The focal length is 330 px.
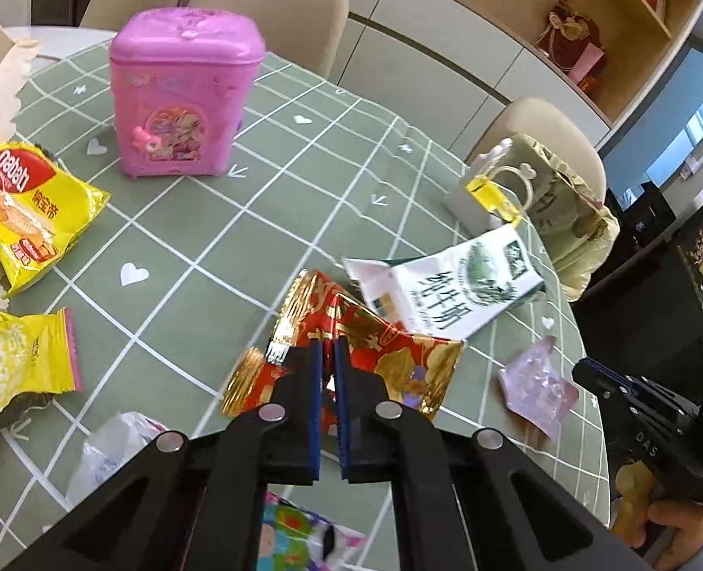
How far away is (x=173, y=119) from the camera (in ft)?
0.441

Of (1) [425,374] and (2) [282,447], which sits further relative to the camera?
(1) [425,374]

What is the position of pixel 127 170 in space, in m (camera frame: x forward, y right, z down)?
(0.153, -0.134, -0.069)

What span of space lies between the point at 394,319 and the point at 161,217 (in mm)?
137

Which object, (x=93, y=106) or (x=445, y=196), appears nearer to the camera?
(x=93, y=106)

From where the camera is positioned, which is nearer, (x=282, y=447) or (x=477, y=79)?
(x=282, y=447)

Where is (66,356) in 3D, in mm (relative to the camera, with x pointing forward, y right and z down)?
(93, -116, 31)

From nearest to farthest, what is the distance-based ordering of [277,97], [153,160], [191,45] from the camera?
[191,45] < [153,160] < [277,97]

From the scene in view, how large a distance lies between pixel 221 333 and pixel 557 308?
1.013 ft

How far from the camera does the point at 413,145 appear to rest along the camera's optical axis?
31.4 centimetres

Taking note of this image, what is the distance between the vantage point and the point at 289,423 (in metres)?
0.076

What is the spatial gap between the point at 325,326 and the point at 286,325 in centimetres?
1.7

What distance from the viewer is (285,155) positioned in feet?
0.731

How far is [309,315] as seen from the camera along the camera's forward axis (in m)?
0.140

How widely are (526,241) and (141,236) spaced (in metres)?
0.351

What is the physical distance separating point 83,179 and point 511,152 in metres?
0.496

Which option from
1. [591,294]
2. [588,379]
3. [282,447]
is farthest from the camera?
[591,294]

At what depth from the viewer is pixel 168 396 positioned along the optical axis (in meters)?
0.117

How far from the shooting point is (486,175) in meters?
0.270

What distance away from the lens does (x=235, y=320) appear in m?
0.148

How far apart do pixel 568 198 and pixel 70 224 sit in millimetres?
490

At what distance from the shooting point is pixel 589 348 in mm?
1653

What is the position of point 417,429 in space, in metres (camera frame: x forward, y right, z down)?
(0.071, 0.016, 0.034)
